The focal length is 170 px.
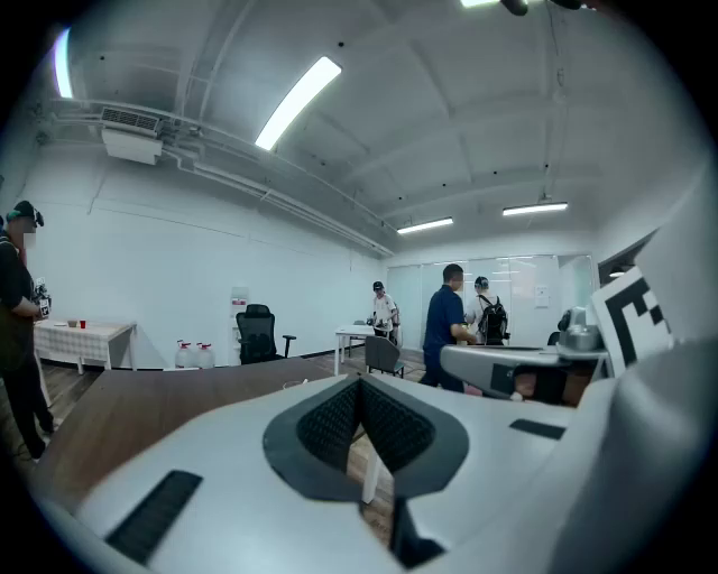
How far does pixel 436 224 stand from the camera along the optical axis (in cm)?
326.3

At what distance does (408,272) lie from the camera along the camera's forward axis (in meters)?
4.779

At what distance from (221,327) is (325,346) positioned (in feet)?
7.282

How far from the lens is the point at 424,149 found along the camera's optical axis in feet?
8.016

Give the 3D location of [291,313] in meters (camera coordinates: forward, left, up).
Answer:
(3.170, 1.317, -0.492)

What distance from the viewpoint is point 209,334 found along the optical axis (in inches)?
81.06

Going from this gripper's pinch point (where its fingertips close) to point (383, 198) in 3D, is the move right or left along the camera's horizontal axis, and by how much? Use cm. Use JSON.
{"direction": "right", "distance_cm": 62.3}

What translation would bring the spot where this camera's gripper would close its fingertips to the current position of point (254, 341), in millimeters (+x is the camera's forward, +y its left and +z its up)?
(1863, 1380, -647)

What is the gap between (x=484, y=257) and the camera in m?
3.592

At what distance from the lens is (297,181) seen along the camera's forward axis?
2.851 m

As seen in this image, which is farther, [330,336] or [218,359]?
[330,336]

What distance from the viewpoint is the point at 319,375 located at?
0.973 metres

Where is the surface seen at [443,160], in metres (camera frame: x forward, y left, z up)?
(2.604, -1.639, 2.459)

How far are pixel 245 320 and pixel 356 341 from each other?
297.6 centimetres

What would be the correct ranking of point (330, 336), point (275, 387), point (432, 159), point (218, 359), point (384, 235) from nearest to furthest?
point (275, 387) < point (218, 359) < point (432, 159) < point (330, 336) < point (384, 235)

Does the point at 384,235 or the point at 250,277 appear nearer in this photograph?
the point at 250,277

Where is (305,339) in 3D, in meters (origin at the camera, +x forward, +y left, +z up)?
(3.382, 1.103, -1.067)

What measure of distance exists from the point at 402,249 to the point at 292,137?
3.999m

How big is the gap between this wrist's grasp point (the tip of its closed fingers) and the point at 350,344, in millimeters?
4045

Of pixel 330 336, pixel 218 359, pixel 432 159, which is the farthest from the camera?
pixel 330 336

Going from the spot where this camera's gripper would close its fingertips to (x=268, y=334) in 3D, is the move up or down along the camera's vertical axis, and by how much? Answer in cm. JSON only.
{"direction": "down", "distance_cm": 59.3}

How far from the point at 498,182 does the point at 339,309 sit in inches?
180.49

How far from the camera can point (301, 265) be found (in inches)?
133.55

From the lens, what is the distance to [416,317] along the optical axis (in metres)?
4.417

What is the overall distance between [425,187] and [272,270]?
3761mm

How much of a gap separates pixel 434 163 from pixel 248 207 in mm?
3615

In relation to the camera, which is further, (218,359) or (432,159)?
(432,159)
